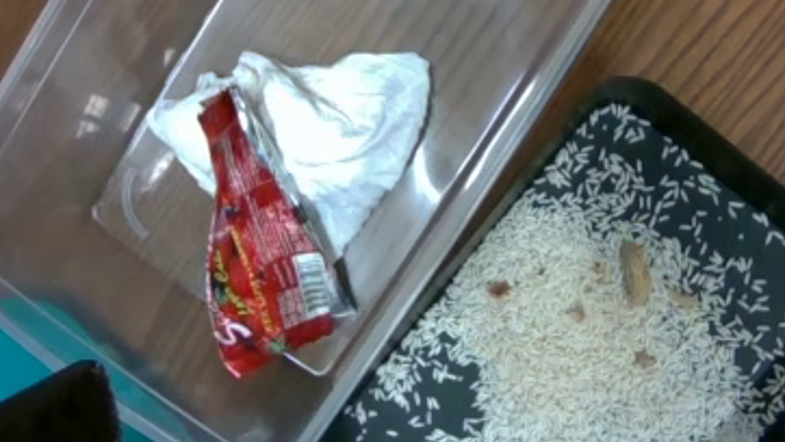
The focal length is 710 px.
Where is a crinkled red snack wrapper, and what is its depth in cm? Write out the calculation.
Pixel: (274, 295)
Endpoints: (200, 117), (291, 350)
Size in the image = sqrt((291 - 200)**2 + (350 - 117)**2) = 250 px
True size ~ 12.3 cm
Distance from the camera = focal length * true size / size in the image = 710 * 12.3 / 250 = 34.9 cm
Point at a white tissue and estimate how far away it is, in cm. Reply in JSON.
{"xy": [341, 111], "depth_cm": 34.7}
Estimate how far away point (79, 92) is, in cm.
32.1
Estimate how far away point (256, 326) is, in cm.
33.8
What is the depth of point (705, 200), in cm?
34.9
